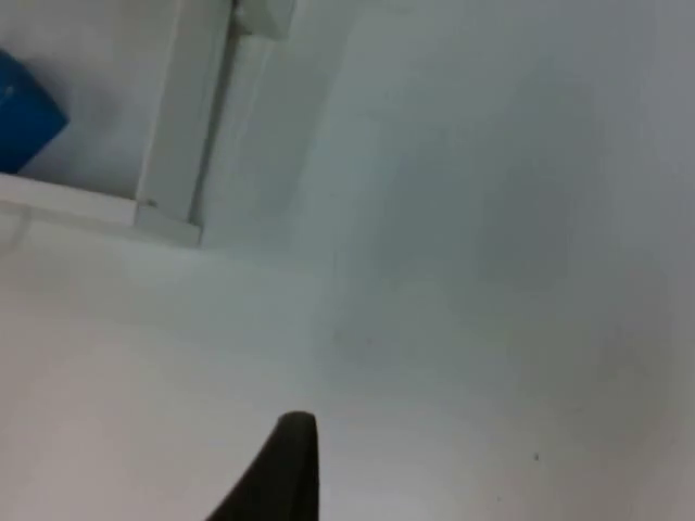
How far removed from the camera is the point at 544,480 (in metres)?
0.317

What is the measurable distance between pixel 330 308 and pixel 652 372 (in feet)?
0.524

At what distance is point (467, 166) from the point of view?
0.352 m

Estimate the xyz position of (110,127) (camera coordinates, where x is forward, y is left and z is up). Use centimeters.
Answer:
(37.7, 13.3, 8.6)

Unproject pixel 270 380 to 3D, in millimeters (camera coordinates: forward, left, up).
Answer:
(340, 39, -52)

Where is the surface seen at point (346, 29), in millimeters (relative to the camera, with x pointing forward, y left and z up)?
(377, 0, 142)

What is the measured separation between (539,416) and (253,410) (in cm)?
14.2

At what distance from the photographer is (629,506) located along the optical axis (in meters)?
0.310

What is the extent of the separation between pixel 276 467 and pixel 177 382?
26.7 centimetres

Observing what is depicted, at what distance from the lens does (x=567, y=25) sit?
14.27 inches

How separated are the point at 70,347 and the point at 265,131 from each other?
0.516 ft

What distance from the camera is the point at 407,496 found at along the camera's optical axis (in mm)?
322

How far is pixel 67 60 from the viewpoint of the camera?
1.253ft

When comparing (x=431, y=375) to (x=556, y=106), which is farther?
(x=556, y=106)

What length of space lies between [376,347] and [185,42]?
0.172 m

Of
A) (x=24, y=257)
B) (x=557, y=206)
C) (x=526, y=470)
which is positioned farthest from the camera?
(x=24, y=257)

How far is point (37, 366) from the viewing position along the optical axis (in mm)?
355

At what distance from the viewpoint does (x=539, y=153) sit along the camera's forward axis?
1.147ft

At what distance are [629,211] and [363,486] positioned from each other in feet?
0.631

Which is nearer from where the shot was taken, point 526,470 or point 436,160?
point 526,470

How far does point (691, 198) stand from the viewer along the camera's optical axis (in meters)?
0.336

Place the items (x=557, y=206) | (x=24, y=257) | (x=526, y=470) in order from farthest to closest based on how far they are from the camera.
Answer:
(x=24, y=257) → (x=557, y=206) → (x=526, y=470)

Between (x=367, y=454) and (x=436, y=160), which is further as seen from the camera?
(x=436, y=160)
